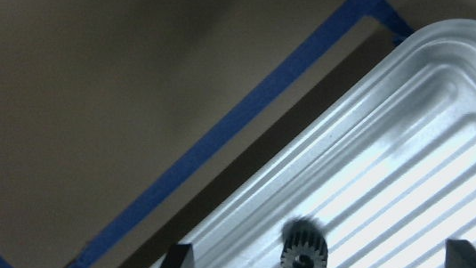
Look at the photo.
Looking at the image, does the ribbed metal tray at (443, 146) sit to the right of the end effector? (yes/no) yes
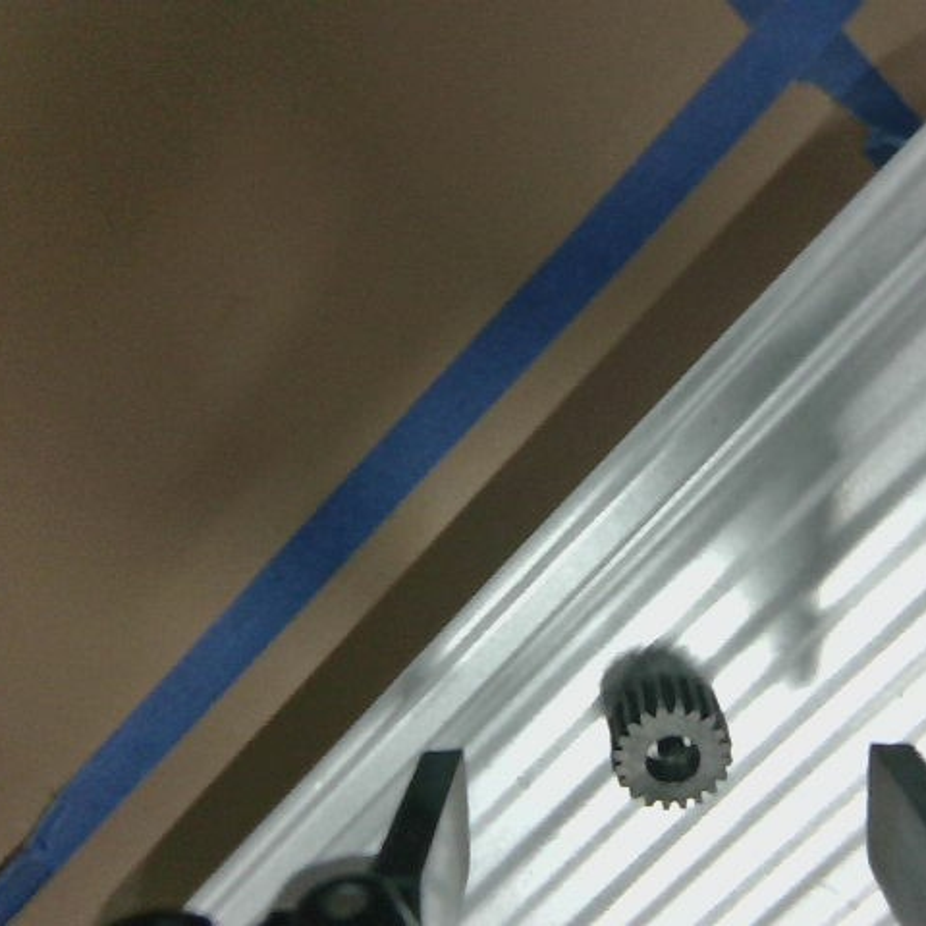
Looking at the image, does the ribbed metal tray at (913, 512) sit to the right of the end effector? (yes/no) yes
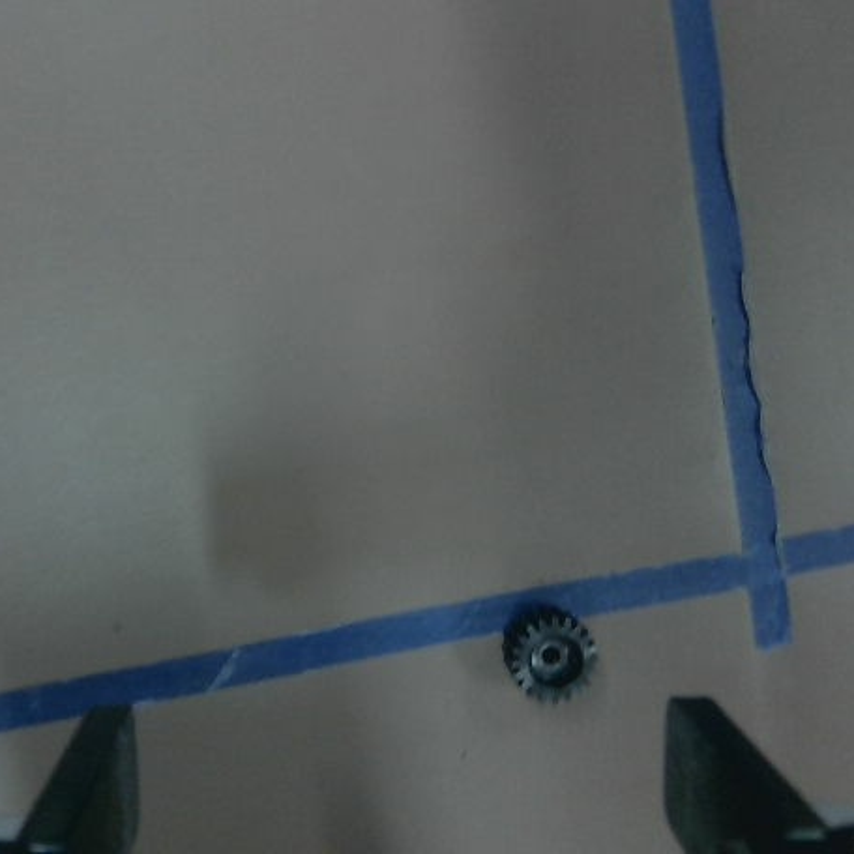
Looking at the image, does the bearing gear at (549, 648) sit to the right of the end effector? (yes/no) yes
